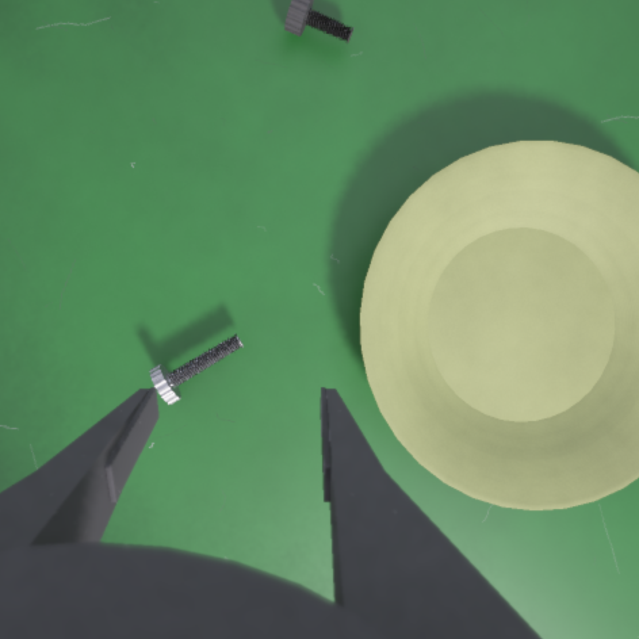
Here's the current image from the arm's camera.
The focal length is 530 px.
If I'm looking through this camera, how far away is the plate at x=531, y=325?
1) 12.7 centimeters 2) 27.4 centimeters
2)

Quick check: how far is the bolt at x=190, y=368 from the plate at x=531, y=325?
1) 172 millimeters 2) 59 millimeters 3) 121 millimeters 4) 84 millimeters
1)

